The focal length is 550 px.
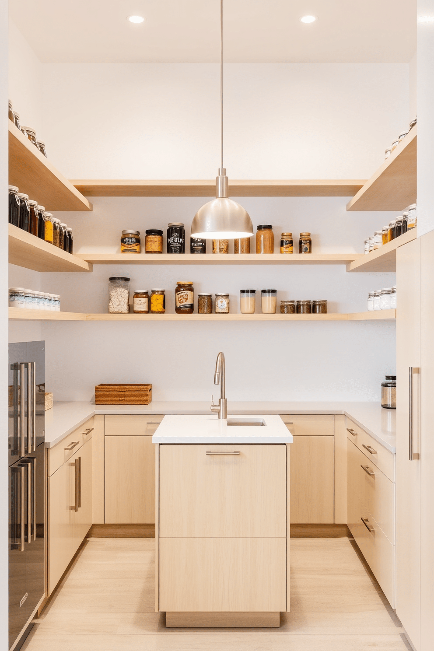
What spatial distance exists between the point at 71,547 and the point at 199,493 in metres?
1.03

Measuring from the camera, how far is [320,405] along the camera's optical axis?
12.1ft

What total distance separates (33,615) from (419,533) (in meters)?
1.62

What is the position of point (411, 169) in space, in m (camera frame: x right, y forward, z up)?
(1.03, 2.89, 0.83)

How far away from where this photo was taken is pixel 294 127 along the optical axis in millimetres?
3877

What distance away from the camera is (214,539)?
2.36 meters

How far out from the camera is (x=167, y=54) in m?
3.71

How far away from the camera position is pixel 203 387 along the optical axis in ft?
12.8

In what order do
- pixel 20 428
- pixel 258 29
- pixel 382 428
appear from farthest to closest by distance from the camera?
pixel 258 29 > pixel 382 428 > pixel 20 428

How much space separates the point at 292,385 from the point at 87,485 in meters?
1.55

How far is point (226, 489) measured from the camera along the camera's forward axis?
2371 mm

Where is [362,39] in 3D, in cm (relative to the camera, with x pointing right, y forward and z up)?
(93, 350, 183)

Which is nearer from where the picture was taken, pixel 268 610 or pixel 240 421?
pixel 268 610

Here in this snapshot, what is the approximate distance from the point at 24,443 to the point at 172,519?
710mm

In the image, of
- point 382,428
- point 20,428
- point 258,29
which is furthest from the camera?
point 258,29

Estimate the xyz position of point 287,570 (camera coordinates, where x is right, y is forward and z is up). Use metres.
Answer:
(0.30, 2.35, -1.05)

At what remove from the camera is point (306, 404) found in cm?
374

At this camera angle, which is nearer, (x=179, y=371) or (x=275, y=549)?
(x=275, y=549)

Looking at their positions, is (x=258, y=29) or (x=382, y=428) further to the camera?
(x=258, y=29)

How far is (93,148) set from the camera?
387 cm

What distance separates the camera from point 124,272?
12.9ft

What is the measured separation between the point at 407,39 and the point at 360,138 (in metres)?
0.66

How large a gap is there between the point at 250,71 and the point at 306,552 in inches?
127
